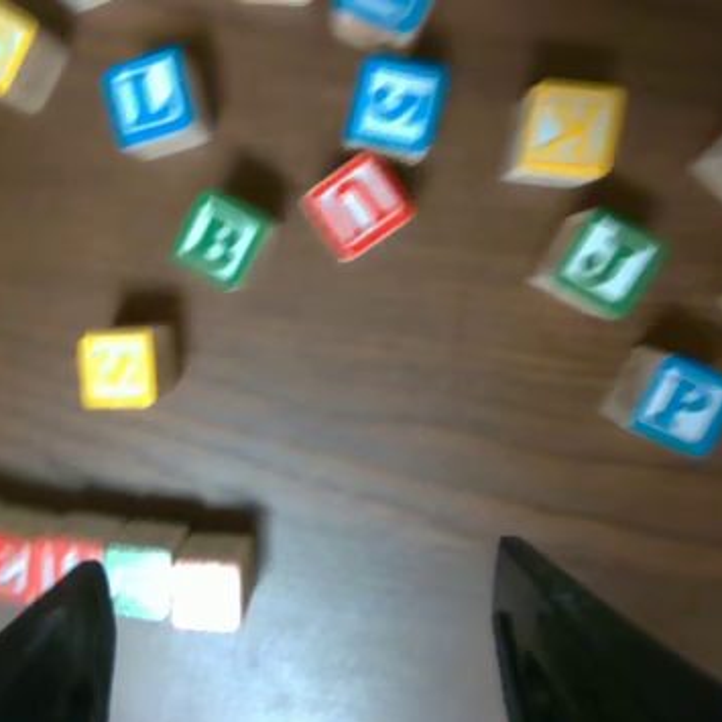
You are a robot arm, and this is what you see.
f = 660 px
Input: Determine, in the wrist camera frame, whether the TCP must shift up or down to point straight at the yellow-faced cube at column 570, row 114. Reply in plain English.
Output: Up, toward the yellow-faced cube at column 570, row 114.
Input: Estimate the distance between the camera and the yellow-faced cube at column 570, row 114. Reply in plain English.
Output: Looks like 23 cm.
Input: Along the tool's pointing axis, how far past the tip is the yellow block at column 118, row 352? Reply in plain English.
Output: The yellow block at column 118, row 352: 17 cm.
Input: Please report the left/right offset of the yellow-faced cube at column 570, row 114 from the gripper. Reply in plain English.
Output: Maybe 10 cm to the right.
Input: Looking at the image, is the yellow block at column 118, row 352 situated on the gripper's left or right? Reply in plain English.
Output: Left for the yellow block at column 118, row 352.
